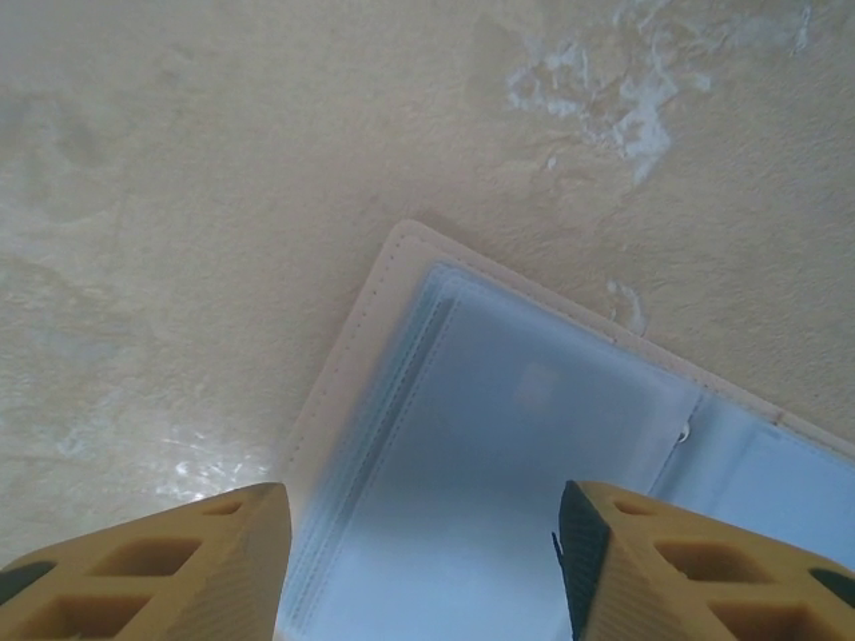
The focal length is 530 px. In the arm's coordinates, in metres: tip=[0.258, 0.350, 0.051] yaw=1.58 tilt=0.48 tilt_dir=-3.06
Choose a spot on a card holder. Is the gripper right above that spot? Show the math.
Card holder: pixel (536, 402)
Where the gripper would land: (434, 459)
Error right in the image ≈ 0.025 m
Error up in the image ≈ 0.014 m
Image right, in the arm's axes = (cos(yaw), sin(yaw)) = (cos(1.58), sin(1.58)) = (-0.009, 1.000)
Image up, in the arm's axes = (-sin(yaw), cos(yaw)) = (-1.000, -0.009)
Move = error right × image right + error up × image up = 0.025 × (-0.009, 1.000) + 0.014 × (-1.000, -0.009) = (-0.014, 0.025) m
Target = tip + move = (0.258, 0.350) + (-0.014, 0.025) = (0.244, 0.375) m
Length of the move = √((-0.014)² + 0.025²) = 0.029 m
Lined up (within 0.02 m)? 0.029 ≥ 0.02, so no
